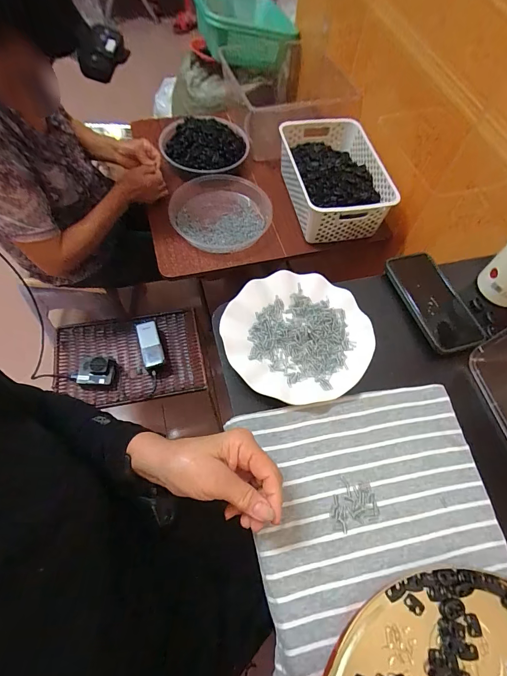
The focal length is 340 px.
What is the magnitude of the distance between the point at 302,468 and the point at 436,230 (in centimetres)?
60.3

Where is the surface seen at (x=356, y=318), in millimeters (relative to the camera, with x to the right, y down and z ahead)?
(137, -24, 444)

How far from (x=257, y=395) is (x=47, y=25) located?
0.713 metres

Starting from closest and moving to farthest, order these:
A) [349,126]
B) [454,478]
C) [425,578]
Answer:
[425,578] < [454,478] < [349,126]

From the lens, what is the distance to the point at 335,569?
31.7cm

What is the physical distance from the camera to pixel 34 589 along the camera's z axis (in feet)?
1.136

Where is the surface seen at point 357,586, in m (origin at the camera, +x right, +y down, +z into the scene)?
(0.101, 0.241, 0.310)

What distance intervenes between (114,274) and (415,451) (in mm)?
865

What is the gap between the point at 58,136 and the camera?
2.651ft

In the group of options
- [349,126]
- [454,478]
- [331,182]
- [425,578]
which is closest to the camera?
[425,578]

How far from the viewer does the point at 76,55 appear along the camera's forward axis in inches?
23.78

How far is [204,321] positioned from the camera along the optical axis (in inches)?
52.61

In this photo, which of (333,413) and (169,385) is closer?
(333,413)

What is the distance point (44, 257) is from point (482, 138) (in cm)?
85.4

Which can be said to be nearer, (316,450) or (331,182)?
(316,450)

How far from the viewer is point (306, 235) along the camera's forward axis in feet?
2.701

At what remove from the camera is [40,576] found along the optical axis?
0.353m

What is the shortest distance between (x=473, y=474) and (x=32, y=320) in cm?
112.5

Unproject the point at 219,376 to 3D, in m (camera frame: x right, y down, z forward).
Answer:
(-0.123, 0.146, 1.256)

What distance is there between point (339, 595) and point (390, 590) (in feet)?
0.166

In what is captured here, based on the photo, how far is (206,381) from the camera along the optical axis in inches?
34.01

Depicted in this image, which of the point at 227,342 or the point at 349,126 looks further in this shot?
the point at 349,126

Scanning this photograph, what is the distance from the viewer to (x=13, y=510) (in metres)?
0.355
